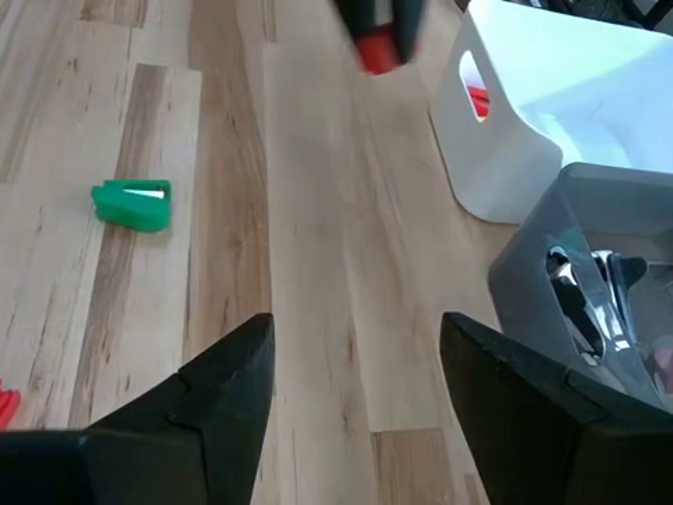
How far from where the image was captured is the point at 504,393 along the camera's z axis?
0.253 ft

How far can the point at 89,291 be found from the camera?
21.4 centimetres

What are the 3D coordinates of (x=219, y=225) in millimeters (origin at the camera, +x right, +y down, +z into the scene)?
(-66, -15, 254)

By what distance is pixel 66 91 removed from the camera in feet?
0.908

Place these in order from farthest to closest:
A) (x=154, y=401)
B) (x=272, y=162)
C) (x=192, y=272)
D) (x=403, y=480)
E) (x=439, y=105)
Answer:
1. (x=439, y=105)
2. (x=272, y=162)
3. (x=192, y=272)
4. (x=403, y=480)
5. (x=154, y=401)

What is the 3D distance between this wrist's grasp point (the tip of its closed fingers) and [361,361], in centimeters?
12.8

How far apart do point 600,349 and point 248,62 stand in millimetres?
292

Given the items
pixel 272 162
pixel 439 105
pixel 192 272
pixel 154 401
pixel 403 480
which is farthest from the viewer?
pixel 439 105

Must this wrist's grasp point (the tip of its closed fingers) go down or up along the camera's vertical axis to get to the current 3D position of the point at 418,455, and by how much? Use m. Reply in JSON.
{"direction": "down", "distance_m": 0.077}

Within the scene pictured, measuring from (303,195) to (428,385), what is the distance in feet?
0.433

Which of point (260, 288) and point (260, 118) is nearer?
point (260, 288)

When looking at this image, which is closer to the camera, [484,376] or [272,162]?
[484,376]

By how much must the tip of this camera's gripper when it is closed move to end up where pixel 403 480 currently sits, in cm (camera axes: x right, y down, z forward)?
(2.3, 8.5, 9.7)

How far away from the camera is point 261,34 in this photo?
35.9 centimetres

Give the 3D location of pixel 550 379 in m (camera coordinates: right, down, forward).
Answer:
(0.033, 0.020, 0.072)

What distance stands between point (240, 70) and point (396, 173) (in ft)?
0.450

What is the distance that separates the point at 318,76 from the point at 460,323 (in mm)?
297

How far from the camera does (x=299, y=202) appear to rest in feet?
0.911

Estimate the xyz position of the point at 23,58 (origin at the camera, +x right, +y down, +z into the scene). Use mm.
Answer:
(-202, -125, 282)

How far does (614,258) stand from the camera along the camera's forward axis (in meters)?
0.254

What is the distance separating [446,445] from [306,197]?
15.9 centimetres

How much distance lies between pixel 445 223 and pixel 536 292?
3.20 inches

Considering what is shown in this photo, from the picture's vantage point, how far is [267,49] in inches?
13.80

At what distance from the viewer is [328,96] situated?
33.9 centimetres

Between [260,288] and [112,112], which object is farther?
[112,112]

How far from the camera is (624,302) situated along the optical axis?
248 mm

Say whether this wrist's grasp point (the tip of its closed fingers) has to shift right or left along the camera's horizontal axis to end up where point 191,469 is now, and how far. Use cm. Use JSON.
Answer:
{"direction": "left", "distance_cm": 2.5}
